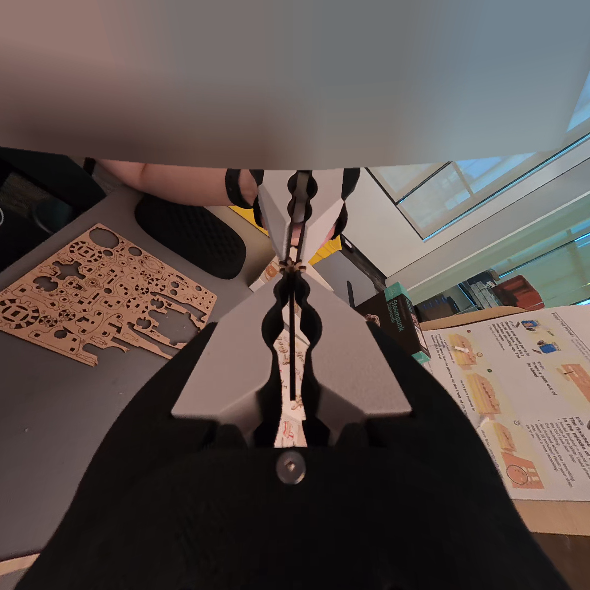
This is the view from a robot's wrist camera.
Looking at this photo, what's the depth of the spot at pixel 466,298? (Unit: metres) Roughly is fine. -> 3.60 metres
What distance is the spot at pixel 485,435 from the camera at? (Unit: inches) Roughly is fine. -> 15 inches
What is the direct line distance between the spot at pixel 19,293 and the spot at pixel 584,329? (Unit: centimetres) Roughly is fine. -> 78 centimetres
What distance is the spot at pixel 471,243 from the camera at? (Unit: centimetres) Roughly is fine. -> 308 centimetres
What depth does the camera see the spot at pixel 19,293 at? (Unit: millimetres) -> 234 millimetres
